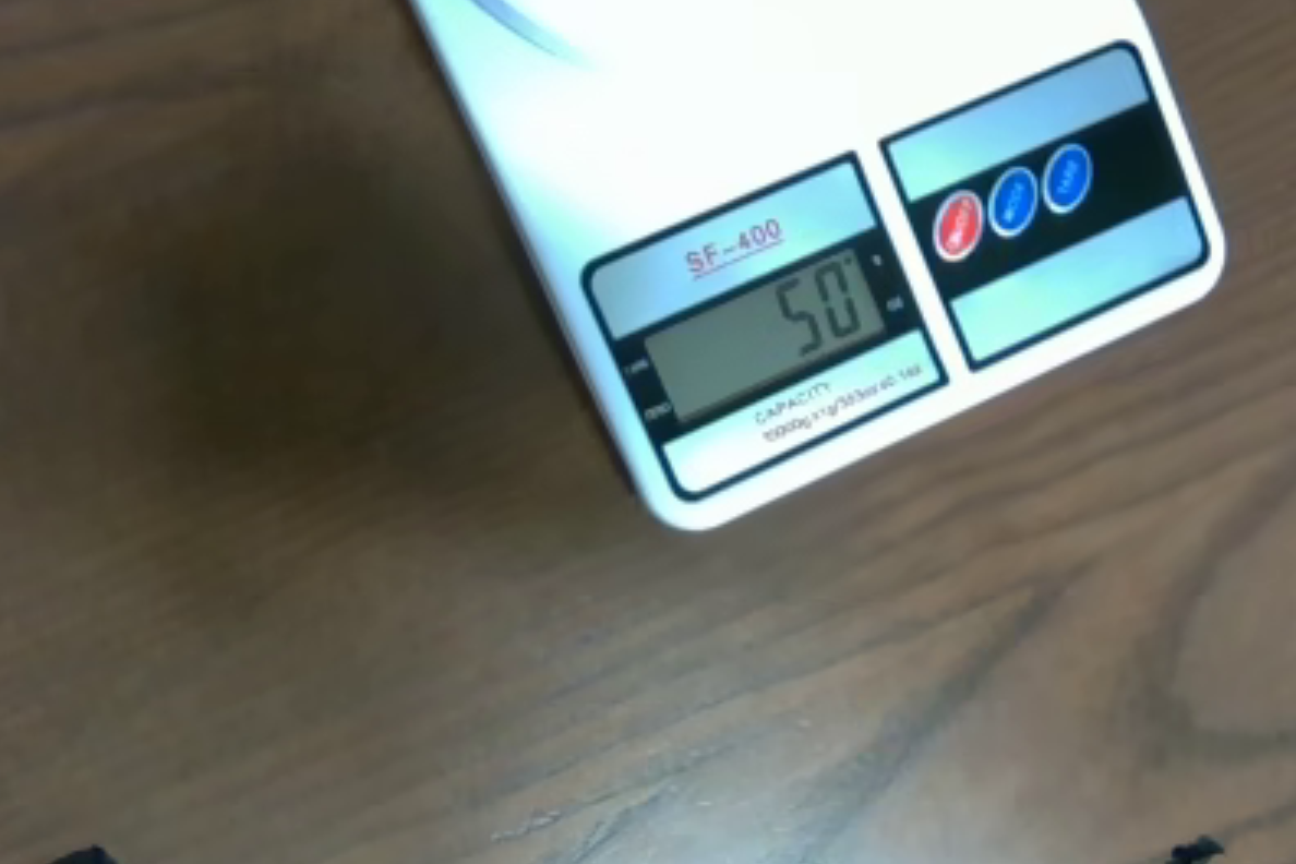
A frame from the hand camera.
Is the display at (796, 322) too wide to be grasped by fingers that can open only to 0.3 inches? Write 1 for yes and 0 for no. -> 1
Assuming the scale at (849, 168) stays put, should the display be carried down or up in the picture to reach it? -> up
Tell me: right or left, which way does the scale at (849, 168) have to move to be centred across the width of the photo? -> left
